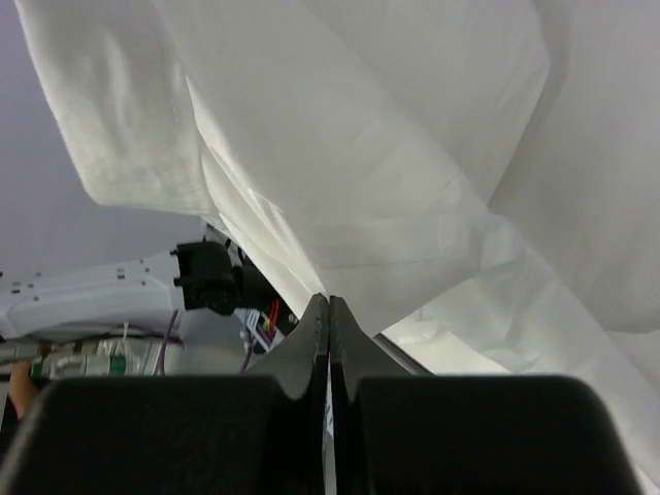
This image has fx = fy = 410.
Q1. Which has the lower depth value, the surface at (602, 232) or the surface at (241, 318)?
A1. surface at (602, 232)

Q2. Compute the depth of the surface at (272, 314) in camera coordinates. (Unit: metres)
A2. 0.582

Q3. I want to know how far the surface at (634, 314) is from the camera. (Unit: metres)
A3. 0.267

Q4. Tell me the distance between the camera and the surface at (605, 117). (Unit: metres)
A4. 0.298

